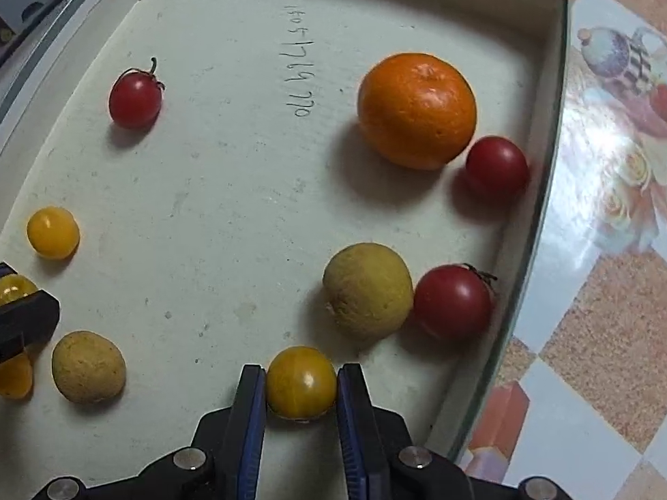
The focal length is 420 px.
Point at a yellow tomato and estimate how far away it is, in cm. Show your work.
Position in the image: (301, 383)
Edge pixels: (301, 346), (301, 421)
Size in pixels = 421 − 346 = 75 px
True size ≈ 2.2 cm
Depth = focal length × true size ÷ size in pixels = 420 × 2.2 ÷ 75 = 12.3 cm
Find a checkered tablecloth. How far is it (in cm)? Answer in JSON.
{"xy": [650, 286], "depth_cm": 11.7}
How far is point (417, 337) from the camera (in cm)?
12.8
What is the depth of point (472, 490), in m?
0.066
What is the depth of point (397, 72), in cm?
11.2
